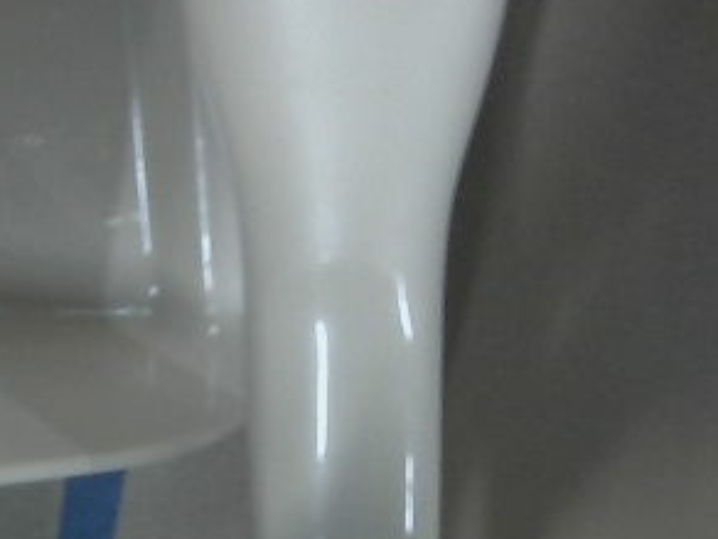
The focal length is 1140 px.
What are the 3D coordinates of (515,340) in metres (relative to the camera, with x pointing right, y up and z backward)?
(0.025, -0.011, -0.183)

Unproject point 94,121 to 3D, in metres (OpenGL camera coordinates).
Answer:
(-0.040, 0.023, -0.173)

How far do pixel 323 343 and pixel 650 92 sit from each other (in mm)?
72

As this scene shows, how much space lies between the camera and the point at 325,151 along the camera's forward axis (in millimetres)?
124

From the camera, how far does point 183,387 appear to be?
0.18m

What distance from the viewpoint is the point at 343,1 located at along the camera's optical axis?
12.1 centimetres

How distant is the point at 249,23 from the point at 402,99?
1.8 cm

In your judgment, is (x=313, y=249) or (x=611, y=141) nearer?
(x=313, y=249)

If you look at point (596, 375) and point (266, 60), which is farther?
point (596, 375)

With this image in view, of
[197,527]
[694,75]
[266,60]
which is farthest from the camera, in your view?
[197,527]

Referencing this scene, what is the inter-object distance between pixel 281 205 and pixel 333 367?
1.9 cm

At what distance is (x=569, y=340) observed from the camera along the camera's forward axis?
7.24 inches

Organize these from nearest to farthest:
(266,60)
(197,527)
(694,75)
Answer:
(266,60) → (694,75) → (197,527)

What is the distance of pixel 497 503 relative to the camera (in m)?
0.19

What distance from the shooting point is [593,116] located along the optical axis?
17.2 cm

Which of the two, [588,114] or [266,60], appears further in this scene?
[588,114]

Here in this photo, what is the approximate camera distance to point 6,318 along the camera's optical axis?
18.5cm

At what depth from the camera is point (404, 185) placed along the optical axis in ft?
0.41

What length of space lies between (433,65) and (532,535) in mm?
101

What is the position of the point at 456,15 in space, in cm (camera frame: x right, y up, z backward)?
(1.0, 2.7, -12.4)

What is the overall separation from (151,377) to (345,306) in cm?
6.9

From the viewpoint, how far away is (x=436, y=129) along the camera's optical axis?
12.6 centimetres

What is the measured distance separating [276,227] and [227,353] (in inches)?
2.40
